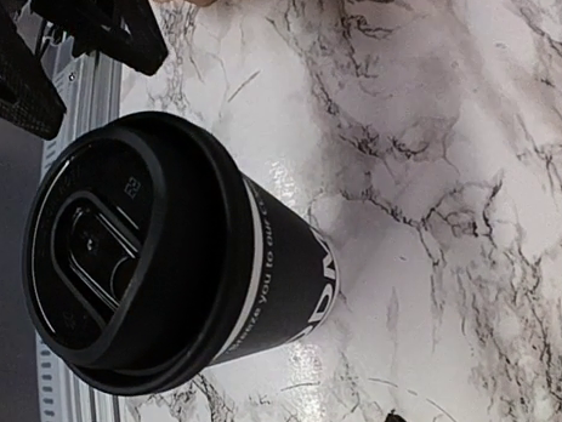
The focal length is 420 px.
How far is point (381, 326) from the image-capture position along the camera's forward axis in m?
0.189

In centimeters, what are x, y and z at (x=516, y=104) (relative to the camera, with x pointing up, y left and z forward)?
(5.3, -11.7, 18.1)

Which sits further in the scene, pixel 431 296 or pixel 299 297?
pixel 431 296

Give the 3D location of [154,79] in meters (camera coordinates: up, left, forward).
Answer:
(0.107, 0.099, 0.315)

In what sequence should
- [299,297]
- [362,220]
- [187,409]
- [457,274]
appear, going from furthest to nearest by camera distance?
[187,409]
[362,220]
[457,274]
[299,297]

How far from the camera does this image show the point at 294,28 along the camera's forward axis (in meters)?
0.258

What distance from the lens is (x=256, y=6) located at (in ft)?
0.918

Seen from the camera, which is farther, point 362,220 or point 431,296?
point 362,220

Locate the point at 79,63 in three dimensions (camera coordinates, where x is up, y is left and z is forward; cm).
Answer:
(16.1, 21.1, 39.2)

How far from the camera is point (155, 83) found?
313 mm

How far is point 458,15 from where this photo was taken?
205mm

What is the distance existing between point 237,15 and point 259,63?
2.21 inches

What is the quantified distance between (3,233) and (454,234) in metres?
0.447

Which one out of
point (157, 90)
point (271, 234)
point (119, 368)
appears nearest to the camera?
point (119, 368)

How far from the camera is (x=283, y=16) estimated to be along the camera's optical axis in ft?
0.871

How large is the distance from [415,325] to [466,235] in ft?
0.155

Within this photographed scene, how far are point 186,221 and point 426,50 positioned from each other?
0.177 meters

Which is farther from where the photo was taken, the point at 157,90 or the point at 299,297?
the point at 157,90

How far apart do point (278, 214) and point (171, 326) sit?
0.195 ft

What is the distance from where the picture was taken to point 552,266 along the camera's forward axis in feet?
0.519

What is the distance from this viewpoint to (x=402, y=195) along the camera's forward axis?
200 mm

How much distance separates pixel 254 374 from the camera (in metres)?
0.214

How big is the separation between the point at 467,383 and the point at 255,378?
0.111 m
